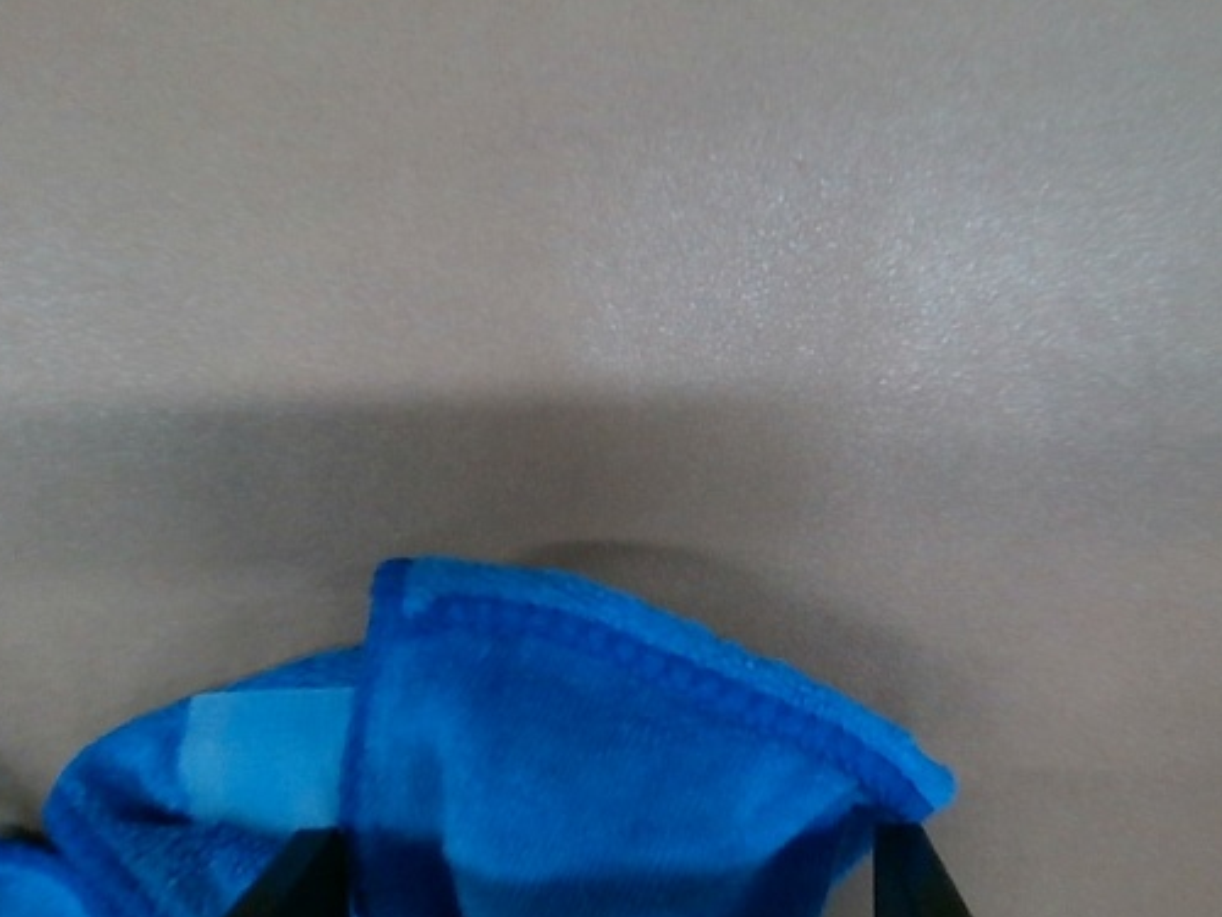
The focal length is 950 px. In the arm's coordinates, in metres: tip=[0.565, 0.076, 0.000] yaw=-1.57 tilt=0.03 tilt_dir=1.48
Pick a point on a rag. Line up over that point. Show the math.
Rag: at (597, 771)
Going straight down, the gripper lands at: (611, 849)
Offset right in the image ≈ 0.000 m
Offset up in the image ≈ 0.023 m
Image right, in the arm's axes = (cos(yaw), sin(yaw)) = (cos(-1.57), sin(-1.57)) = (0.001, -1.000)
Image up, in the arm's axes = (-sin(yaw), cos(yaw)) = (1.000, 0.001)
Move = offset right × image right + offset up × image up = 0.000 × (0.001, -1.000) + 0.023 × (1.000, 0.001) = (0.023, 0.000) m
Target = tip + move = (0.565, 0.076) + (0.023, 0.000) = (0.588, 0.076) m
Distance to move = √(0.023² + 0.000²) = 0.023 m
Lined up already (within 0.02 m)? 0.023 ≥ 0.02, so no
